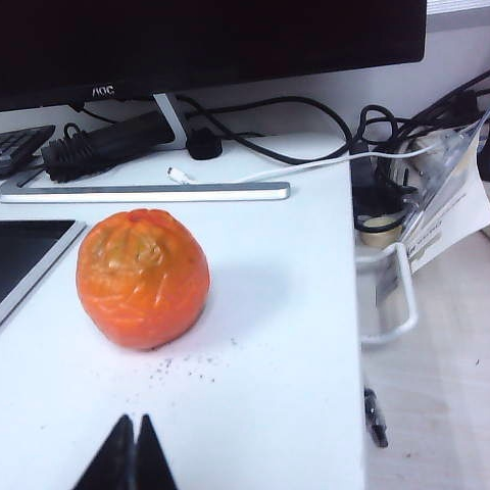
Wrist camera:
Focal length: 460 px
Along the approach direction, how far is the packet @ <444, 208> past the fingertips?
around 0.223 m
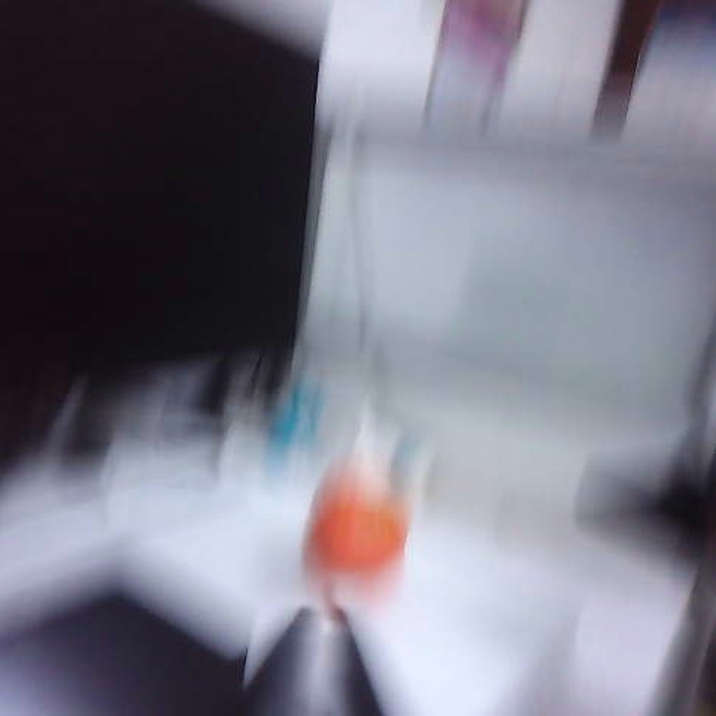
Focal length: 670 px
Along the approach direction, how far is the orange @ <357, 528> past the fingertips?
around 0.295 m
